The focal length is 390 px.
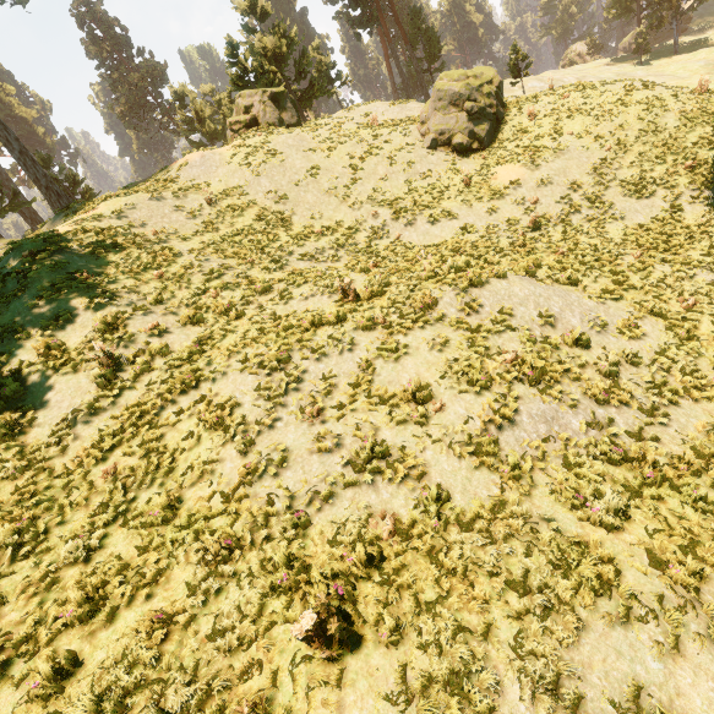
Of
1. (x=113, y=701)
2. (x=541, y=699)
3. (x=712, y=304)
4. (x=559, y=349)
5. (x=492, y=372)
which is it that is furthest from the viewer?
(x=712, y=304)

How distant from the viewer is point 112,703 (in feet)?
15.3

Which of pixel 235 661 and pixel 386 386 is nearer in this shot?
pixel 235 661

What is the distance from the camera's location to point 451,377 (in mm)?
9093

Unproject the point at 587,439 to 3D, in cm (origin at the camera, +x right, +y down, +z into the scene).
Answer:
(469, 167, 780)

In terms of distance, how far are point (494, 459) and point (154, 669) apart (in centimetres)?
614

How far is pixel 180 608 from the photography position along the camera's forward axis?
5.68m

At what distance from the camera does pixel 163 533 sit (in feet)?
22.7

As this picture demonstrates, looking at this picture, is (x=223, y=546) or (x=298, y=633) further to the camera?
(x=223, y=546)

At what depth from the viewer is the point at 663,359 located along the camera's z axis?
9.89 metres

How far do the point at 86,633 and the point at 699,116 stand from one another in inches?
1110

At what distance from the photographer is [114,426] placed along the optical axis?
29.8 feet

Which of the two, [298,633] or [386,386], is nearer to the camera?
[298,633]

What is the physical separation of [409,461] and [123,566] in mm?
5075

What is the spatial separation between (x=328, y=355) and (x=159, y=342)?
492 centimetres

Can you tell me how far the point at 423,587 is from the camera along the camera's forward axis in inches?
217

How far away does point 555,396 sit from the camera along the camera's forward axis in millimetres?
8435

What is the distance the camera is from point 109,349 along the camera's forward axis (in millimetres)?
10188

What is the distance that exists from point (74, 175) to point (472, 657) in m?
47.9

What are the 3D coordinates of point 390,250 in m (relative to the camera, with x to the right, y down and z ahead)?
(1.41, -4.45, 16.44)

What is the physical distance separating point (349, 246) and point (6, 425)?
12.6 metres

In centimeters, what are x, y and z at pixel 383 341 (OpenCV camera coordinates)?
(71, -41, 1018)

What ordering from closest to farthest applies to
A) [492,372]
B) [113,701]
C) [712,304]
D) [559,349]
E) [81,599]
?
[113,701]
[81,599]
[492,372]
[559,349]
[712,304]
